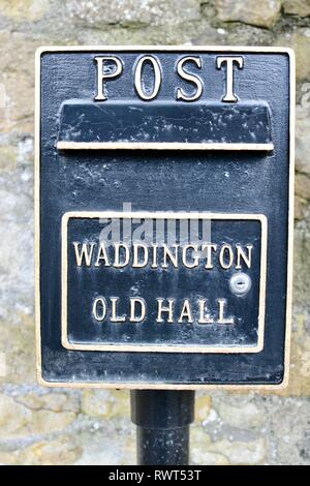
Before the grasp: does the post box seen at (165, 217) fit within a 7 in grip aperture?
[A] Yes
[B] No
B
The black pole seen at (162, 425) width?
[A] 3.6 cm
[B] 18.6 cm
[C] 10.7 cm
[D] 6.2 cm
D
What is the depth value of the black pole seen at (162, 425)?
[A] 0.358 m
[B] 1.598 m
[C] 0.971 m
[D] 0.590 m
C
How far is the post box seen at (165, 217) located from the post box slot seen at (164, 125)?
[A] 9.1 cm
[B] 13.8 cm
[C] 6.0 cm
A
